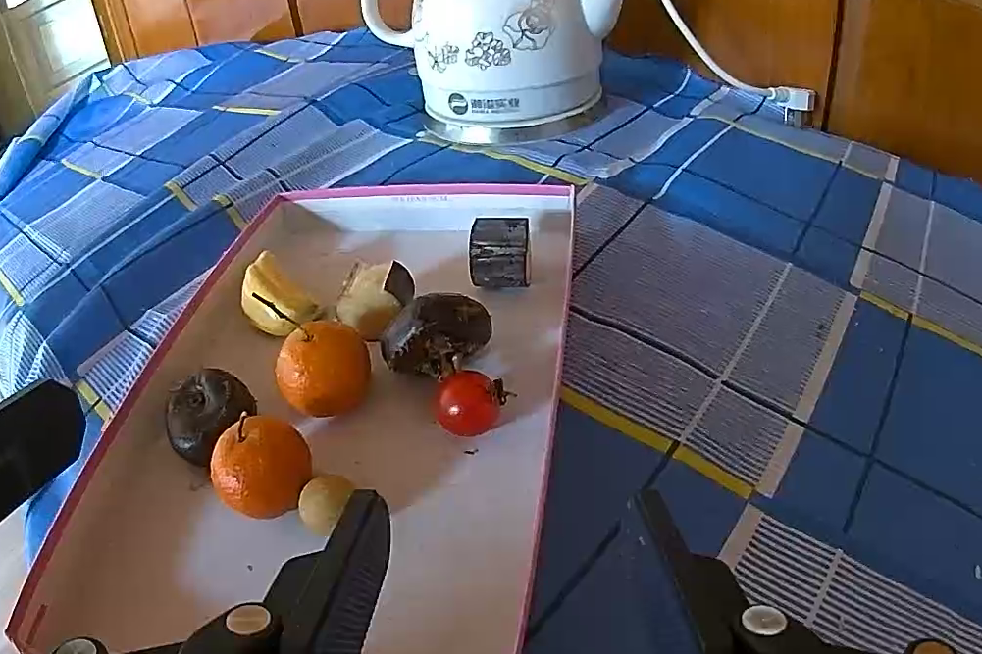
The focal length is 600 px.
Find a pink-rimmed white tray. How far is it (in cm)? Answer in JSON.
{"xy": [459, 571], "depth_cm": 20.0}
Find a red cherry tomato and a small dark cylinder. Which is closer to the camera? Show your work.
Red cherry tomato: pixel (466, 404), depth ≈ 22.9 cm
Small dark cylinder: pixel (500, 252), depth ≈ 28.4 cm
Comparison: 22.9 < 28.4
Closer: red cherry tomato
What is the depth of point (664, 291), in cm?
30.4
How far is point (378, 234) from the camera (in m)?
0.357
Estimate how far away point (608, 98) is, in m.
0.494
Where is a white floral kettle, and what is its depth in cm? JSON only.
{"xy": [508, 26], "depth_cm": 38.2}
